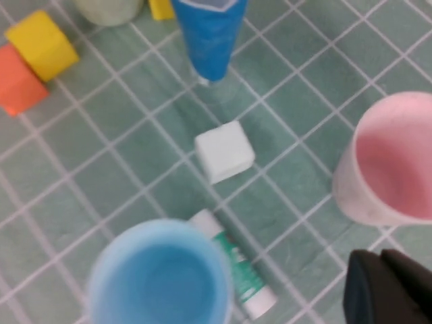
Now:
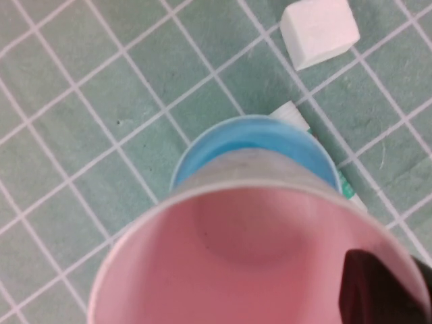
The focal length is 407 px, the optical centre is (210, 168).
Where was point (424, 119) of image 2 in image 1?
[319, 218]
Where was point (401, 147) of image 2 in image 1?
[304, 243]
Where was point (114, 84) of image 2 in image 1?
[57, 205]
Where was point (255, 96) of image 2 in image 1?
[179, 206]
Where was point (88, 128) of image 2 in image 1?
[31, 244]
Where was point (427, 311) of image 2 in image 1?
on the gripper
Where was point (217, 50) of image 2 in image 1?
[146, 172]
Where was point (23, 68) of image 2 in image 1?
out of view
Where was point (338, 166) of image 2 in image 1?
[251, 262]
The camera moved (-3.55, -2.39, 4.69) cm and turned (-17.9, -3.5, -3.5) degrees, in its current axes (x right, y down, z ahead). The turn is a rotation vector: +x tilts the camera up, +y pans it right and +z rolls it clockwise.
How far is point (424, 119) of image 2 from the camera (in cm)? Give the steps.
In image 1: (319, 218)
Lens distortion: small
Corrected for the turn = (319, 218) rotated by (17.9, 3.5, 3.5) degrees = (348, 97)
Parallax in x = 348 − 424 = -76 px
Pixels from centre = 348 − 210 = 138 px
Depth = (focal length × move right − pixels from centre × move ahead) / parallax = (407 × (-3.55) − 138 × 4.69) / (-76) = (-1444.85 − 647.22) / (-76) = -2092.07 / (-76) = 27.5 cm
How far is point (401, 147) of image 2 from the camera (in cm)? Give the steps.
In image 1: (304, 243)
Lens distortion: small
Corrected for the turn = (304, 243) rotated by (17.9, 3.5, 3.5) degrees = (329, 121)
Parallax in x = 329 − 401 = -72 px
Pixels from centre = 329 − 210 = 119 px
Depth = (focal length × move right − pixels from centre × move ahead) / parallax = (407 × (-3.55) − 119 × 4.69) / (-72) = (-1444.85 − 558.11) / (-72) = -2002.96 / (-72) = 27.8 cm
